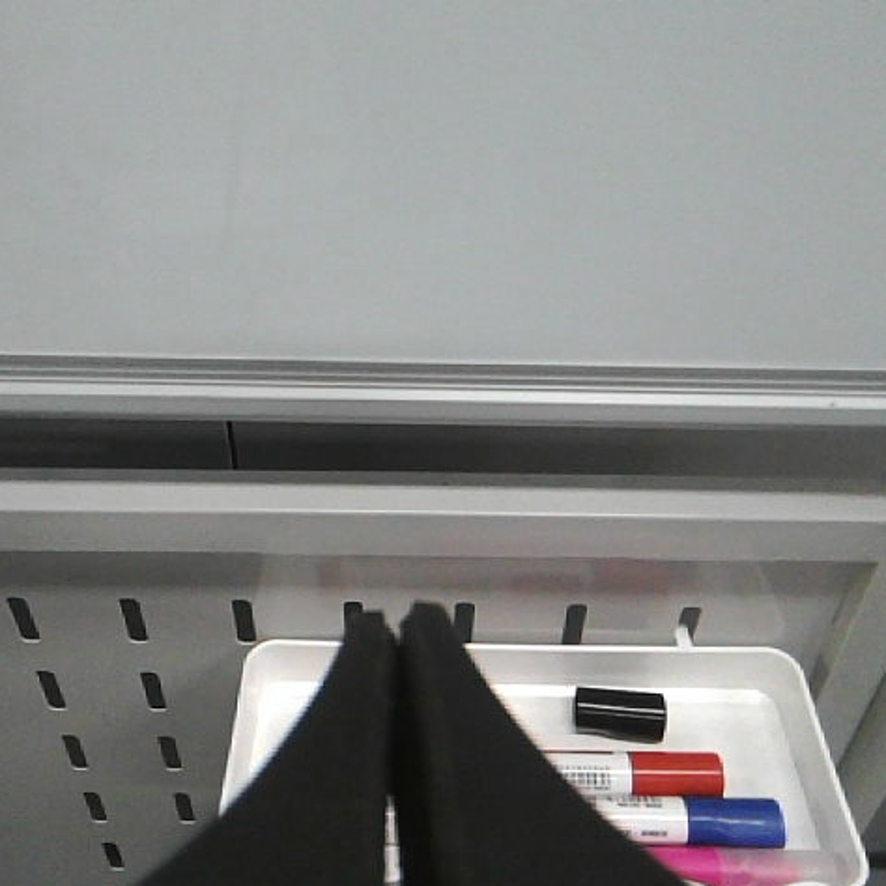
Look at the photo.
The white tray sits 34.4 centimetres from the camera.
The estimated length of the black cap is 3.3 centimetres.
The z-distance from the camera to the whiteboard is 22.4 centimetres.
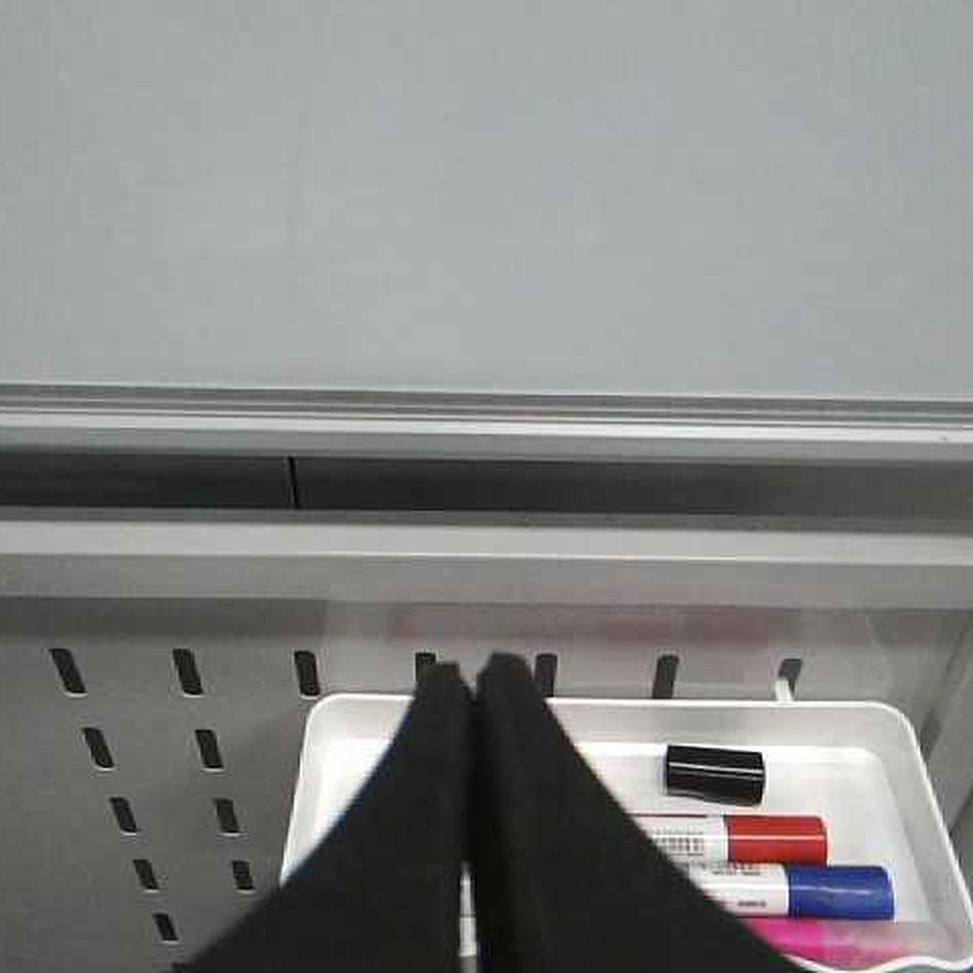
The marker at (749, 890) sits 30.4 centimetres from the camera.
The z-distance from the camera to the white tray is 34.4 centimetres.
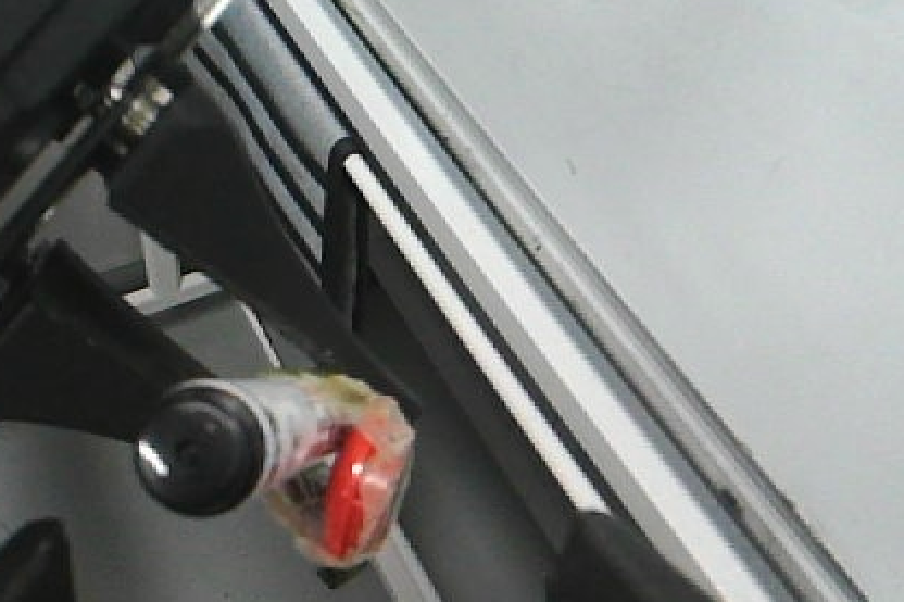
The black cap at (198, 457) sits 11.3 centimetres from the camera.
